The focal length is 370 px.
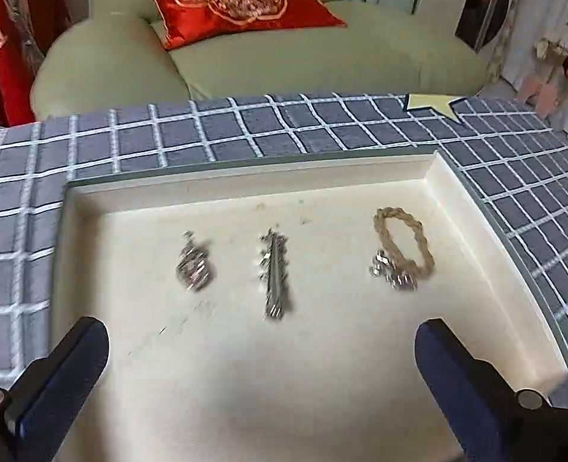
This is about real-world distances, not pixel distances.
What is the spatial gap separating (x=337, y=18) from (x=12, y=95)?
2.434ft

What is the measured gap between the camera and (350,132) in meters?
0.34

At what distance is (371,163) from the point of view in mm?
277

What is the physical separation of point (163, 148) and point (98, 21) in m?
0.55

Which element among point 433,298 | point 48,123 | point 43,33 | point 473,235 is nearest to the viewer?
point 433,298

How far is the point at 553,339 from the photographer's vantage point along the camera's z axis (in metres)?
0.19

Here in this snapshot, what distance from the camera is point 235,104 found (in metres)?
0.35

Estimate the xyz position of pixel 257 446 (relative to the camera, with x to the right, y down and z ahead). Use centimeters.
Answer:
(-1.2, 10.7, 16.1)

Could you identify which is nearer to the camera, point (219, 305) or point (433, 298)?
point (219, 305)

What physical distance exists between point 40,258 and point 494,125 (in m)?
0.51

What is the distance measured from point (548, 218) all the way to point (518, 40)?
225.6 cm

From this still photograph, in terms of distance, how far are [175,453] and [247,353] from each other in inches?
2.66

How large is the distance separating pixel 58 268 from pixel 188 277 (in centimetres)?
7.8

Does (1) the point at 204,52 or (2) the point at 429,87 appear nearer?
(1) the point at 204,52

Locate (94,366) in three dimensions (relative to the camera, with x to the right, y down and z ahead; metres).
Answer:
(-0.055, 0.041, 0.092)

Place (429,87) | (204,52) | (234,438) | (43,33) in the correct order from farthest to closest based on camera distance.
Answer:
1. (43,33)
2. (429,87)
3. (204,52)
4. (234,438)

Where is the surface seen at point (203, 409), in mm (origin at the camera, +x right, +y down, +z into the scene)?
(-39, 91, 169)

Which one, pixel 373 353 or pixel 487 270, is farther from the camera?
pixel 487 270

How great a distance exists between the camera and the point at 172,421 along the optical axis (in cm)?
16.2

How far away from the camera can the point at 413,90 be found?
670 mm

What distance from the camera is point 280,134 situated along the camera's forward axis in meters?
0.33

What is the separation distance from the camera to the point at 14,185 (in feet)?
0.79

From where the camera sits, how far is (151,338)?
18.8 cm
